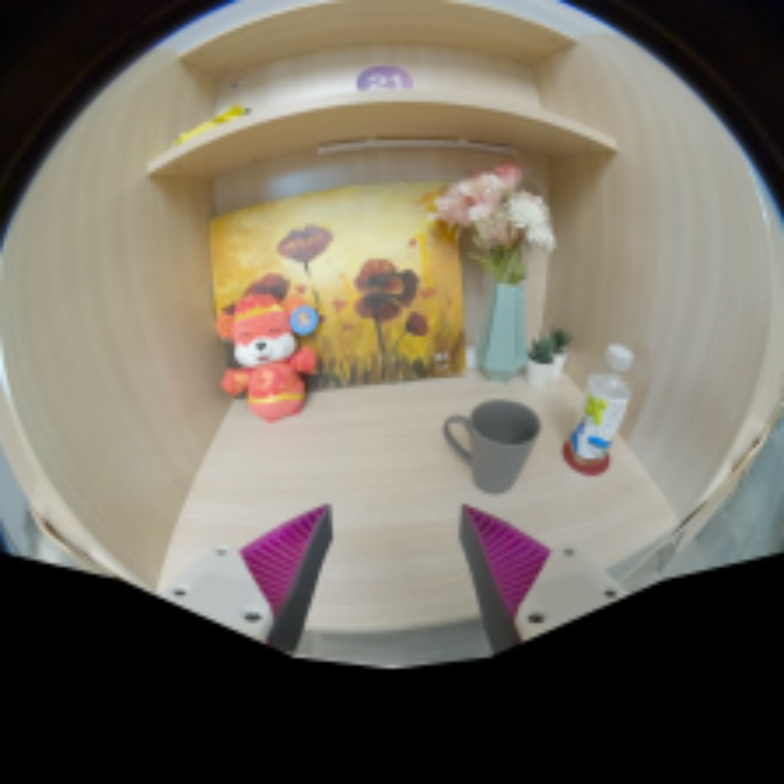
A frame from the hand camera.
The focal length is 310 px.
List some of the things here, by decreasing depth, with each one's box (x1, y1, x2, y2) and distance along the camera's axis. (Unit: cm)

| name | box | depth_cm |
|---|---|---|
| small potted plant | [550, 329, 570, 378] | 57.1 |
| small potted plant | [528, 336, 553, 388] | 56.0 |
| yellow flower painting | [210, 182, 466, 388] | 54.5 |
| teal vase | [476, 284, 528, 382] | 53.4 |
| red plush toy | [217, 294, 318, 424] | 50.1 |
| pink and white flowers | [430, 164, 556, 284] | 41.7 |
| gray mug | [444, 399, 539, 494] | 39.4 |
| red round coaster | [564, 441, 609, 476] | 37.9 |
| clear plastic bottle | [564, 343, 634, 476] | 32.7 |

